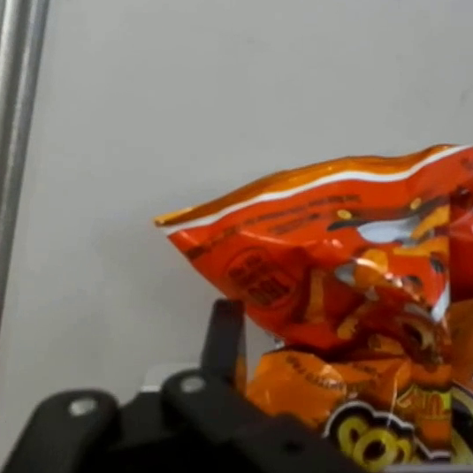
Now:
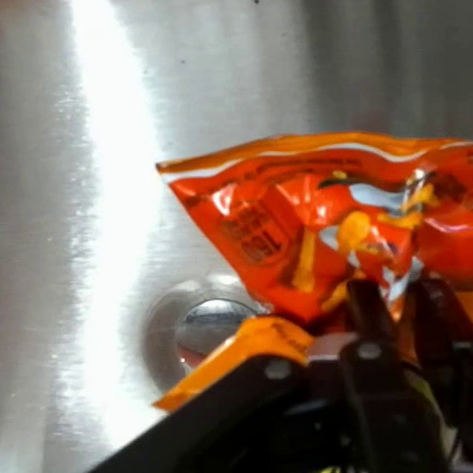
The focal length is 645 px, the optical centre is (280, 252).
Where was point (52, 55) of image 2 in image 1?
out of view
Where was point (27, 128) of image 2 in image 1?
out of view
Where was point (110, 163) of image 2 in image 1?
out of view
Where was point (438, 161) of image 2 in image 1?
moved
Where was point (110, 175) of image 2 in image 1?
out of view
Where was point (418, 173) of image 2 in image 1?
moved
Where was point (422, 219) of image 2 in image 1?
moved
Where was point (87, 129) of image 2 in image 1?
out of view
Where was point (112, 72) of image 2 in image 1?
out of view
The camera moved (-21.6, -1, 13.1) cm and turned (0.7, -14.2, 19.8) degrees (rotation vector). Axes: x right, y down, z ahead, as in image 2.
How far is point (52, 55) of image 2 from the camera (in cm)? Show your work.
In image 1: out of view, so can't triangulate
Depth: about 23.1 cm
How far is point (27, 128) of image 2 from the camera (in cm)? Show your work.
In image 1: out of view, so can't triangulate
Depth: about 24.2 cm
